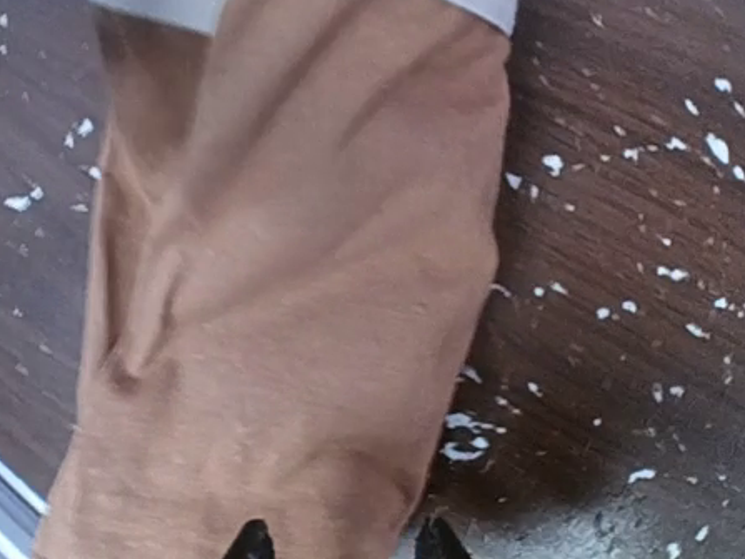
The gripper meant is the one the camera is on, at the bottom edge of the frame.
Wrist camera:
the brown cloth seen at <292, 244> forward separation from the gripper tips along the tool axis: 0.031 m
